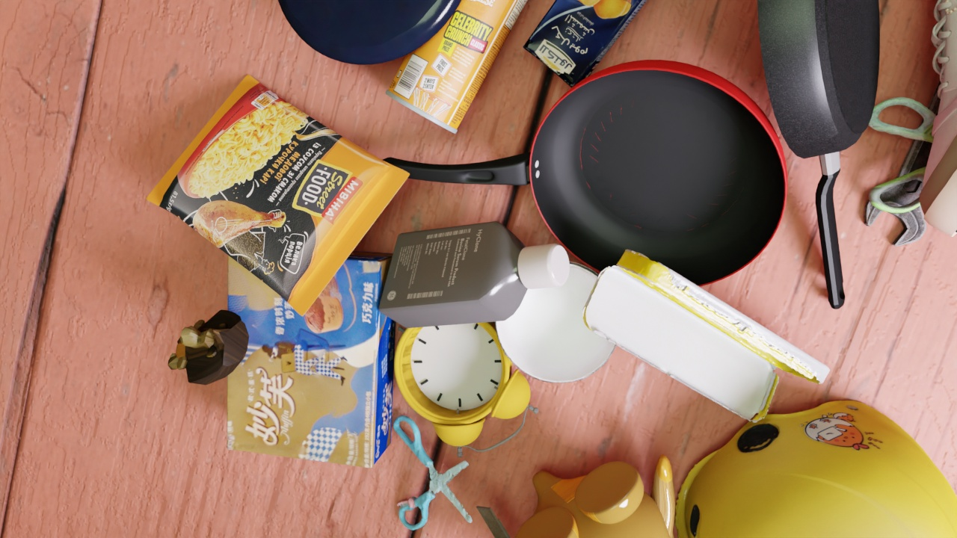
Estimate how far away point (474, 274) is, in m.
0.589
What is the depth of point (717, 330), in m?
0.547
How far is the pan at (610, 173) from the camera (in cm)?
60.5
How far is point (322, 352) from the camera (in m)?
0.653
